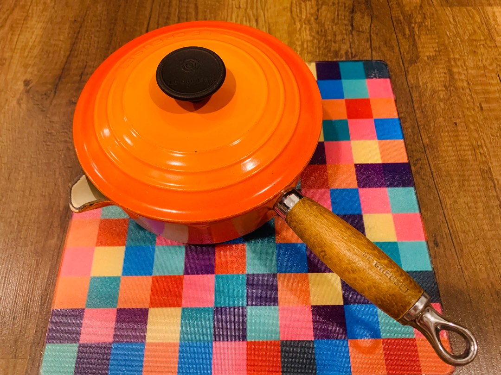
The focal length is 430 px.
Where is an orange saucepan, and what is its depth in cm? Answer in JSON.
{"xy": [226, 153], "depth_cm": 31.7}
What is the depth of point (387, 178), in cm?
45.0
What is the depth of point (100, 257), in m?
0.426
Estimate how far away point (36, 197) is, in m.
0.453
